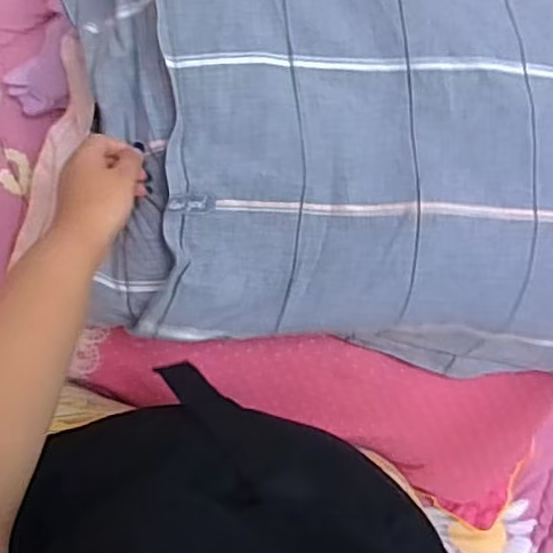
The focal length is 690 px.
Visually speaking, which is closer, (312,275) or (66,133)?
(312,275)

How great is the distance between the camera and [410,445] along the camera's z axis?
0.723 m

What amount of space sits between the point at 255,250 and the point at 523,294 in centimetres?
22.8

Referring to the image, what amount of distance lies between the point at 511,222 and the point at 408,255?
8.9 centimetres

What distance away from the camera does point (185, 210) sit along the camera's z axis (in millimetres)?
562

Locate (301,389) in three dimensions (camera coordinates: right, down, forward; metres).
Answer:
(0.024, 0.113, 0.692)

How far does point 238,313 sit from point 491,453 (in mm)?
360

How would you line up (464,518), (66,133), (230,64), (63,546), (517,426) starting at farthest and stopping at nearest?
(464,518), (517,426), (66,133), (230,64), (63,546)

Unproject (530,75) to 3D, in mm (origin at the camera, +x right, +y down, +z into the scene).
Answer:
(210, -165, 591)

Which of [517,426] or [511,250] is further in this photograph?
[517,426]

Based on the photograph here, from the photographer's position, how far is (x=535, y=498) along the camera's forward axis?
86.2cm

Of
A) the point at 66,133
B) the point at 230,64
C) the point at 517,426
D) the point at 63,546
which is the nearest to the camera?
the point at 63,546

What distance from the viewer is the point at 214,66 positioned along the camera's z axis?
55.6 centimetres

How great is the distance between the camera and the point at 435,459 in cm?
73.4

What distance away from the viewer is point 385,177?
1.915 feet

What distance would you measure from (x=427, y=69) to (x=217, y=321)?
269 millimetres

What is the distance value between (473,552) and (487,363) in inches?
12.61

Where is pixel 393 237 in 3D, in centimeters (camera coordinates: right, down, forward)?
(9.4, -3.1, 57.0)

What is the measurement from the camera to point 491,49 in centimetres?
58.6

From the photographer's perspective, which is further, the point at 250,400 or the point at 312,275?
the point at 250,400

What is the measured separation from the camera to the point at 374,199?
0.582 m

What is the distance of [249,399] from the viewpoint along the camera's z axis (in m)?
0.698

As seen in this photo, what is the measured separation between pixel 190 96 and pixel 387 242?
198 millimetres
